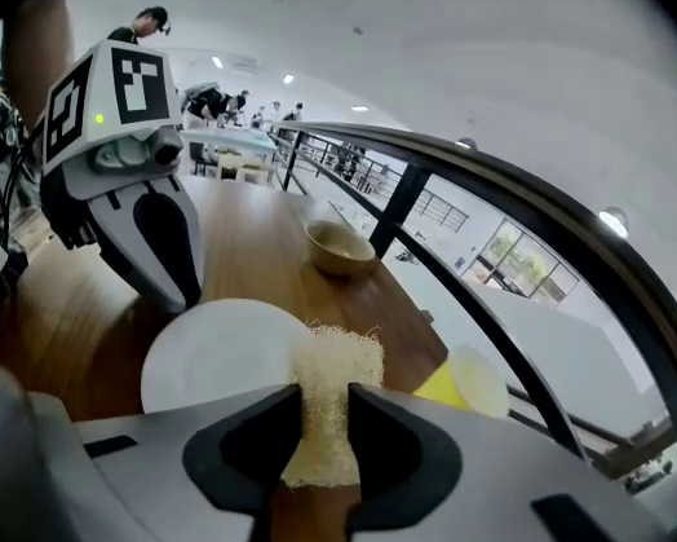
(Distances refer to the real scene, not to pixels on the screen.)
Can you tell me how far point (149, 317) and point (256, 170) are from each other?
1232 millimetres

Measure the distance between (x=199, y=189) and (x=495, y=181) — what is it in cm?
61.4

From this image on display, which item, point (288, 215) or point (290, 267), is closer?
point (290, 267)

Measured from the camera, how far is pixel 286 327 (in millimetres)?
192

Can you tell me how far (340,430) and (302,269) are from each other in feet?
0.756

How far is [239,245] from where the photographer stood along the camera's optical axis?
0.929 feet

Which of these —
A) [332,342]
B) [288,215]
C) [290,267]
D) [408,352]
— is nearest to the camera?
[332,342]

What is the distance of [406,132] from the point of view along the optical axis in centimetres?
46.6

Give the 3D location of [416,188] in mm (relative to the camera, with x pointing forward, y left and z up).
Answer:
(473, -201, 214)

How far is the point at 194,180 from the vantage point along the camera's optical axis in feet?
1.385

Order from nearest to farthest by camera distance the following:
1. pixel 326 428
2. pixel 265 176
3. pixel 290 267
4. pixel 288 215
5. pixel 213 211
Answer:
pixel 326 428 → pixel 290 267 → pixel 213 211 → pixel 288 215 → pixel 265 176

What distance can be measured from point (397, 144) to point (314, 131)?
840 mm

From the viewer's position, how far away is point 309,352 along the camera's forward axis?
123 millimetres

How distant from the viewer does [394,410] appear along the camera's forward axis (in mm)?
68

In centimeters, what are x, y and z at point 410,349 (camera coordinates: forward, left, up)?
(24.8, -10.0, -10.6)

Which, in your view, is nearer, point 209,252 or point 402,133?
point 209,252

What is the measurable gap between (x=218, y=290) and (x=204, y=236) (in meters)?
0.124

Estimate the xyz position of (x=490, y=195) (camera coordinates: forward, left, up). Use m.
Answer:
(0.301, -0.276, 0.140)

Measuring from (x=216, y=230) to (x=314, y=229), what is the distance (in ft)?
0.546

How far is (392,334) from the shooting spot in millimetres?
259

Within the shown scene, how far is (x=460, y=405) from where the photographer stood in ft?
0.397

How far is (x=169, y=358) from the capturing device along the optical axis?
0.388 feet

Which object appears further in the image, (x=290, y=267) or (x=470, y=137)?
(x=470, y=137)
